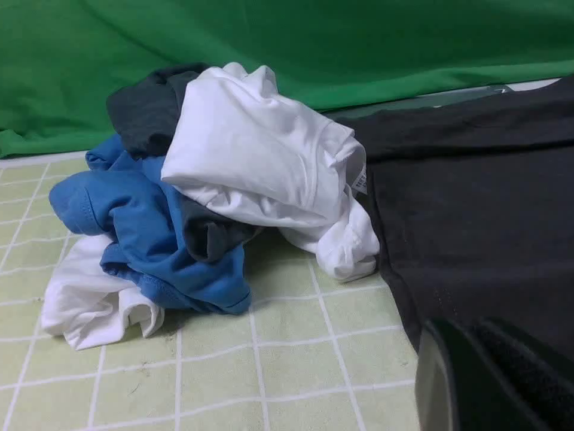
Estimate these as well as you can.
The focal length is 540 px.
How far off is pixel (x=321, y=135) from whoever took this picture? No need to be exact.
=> 415 mm.
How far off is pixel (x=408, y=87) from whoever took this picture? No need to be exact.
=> 640 mm.
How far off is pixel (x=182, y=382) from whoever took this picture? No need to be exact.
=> 306 mm.
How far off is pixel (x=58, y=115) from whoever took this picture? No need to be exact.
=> 611 mm.
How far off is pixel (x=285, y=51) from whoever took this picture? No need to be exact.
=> 622 mm.
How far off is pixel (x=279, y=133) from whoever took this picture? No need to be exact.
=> 392 mm.
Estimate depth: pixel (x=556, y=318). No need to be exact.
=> 318 mm.
